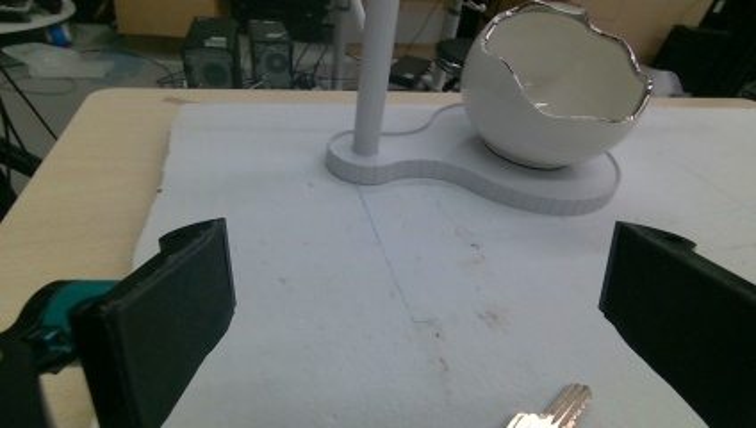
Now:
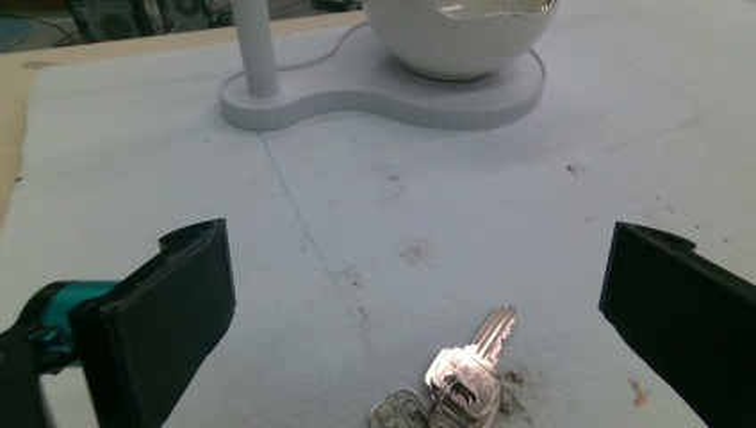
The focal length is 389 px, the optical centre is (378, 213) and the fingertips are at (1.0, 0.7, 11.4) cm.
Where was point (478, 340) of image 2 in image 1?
[553, 412]
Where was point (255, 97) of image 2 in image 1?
[358, 154]
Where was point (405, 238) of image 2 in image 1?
[484, 302]
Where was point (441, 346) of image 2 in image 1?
[516, 410]
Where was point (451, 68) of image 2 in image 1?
[533, 156]
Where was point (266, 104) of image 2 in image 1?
[367, 162]
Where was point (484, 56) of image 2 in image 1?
[565, 150]
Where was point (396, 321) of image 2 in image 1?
[474, 378]
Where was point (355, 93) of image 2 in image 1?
[444, 165]
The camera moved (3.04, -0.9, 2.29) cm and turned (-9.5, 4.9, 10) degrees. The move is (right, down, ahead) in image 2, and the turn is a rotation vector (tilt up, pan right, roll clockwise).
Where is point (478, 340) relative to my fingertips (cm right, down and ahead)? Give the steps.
In image 1: (553, 412)
Lens distortion: small
With the camera's turn undone = (553, 412) rotated by (9.5, -4.9, -10) degrees = (529, 305)
Parallax in x = 529 - 478 = 51 px
Pixels from centre = 529 - 378 = 151 px
Depth = (focal length * move right - pixels from centre * move ahead) / parallax = (389 * 3.04 - 151 * 2.29) / 51 = (1182.56 - 345.79) / 51 = 836.77 / 51 = 16.4 cm
Right of the camera = (x - centre x) * depth / focal length = (478 - 378) * 16.4 / 389 = 4.2 cm
Down from the camera = (y - centre y) * depth / focal length = (340 - 213) * 16.4 / 389 = 5.4 cm
Offset = (right, down, depth) - fingertips = (4.2, 5.4, 16.4) - (1.0, 0.7, 11.4) = (3.2, 4.7, 5.0) cm
Would closing now pinch that exact spot? no
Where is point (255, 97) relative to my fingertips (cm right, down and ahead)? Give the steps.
In image 1: (358, 154)
Lens distortion: small
With the camera's turn undone = (358, 154) rotated by (9.5, -4.9, -10) degrees = (307, 93)
Parallax in x = 307 - 255 = 52 px
Pixels from centre = 307 - 378 = -71 px
Depth = (focal length * move right - pixels from centre * move ahead) / parallax = (389 * 3.04 - (-71) * 2.29) / 52 = (1182.56 - (-162.59)) / 52 = 1345.15 / 52 = 25.9 cm
Right of the camera = (x - centre x) * depth / focal length = (255 - 378) * 25.9 / 389 = -8.2 cm
Down from the camera = (y - centre y) * depth / focal length = (97 - 213) * 25.9 / 389 = -7.7 cm
Offset = (right, down, depth) - fingertips = (-8.2, -7.7, 25.9) - (1.0, 0.7, 11.4) = (-9.2, -8.4, 14.5) cm
Would closing now pinch that exact spot? no
